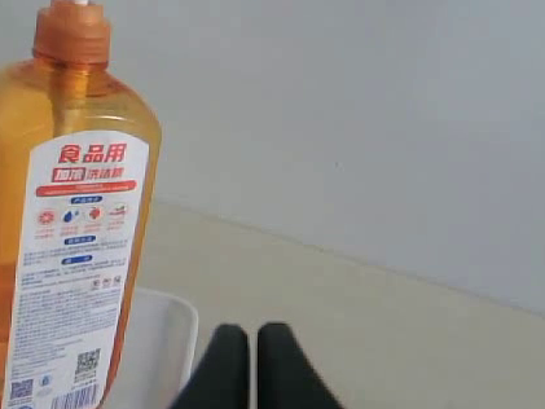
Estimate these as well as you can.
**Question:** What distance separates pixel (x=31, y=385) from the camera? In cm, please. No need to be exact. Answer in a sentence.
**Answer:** The distance between the lens and pixel (x=31, y=385) is 34 centimeters.

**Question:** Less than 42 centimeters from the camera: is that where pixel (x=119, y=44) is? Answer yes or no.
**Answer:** no

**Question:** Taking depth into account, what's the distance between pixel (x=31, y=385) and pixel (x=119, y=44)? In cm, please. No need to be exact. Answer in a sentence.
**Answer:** Pixel (x=31, y=385) and pixel (x=119, y=44) sit about 39 centimeters from each other.

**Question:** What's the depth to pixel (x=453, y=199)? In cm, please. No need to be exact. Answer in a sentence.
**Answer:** Pixel (x=453, y=199) sits 64 centimeters from the camera.

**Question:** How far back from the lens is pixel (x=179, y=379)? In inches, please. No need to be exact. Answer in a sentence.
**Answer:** Pixel (x=179, y=379) appears at a camera distance of 17 inches.

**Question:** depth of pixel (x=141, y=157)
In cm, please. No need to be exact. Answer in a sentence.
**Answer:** The z-distance from the camera to pixel (x=141, y=157) is 32 centimeters.

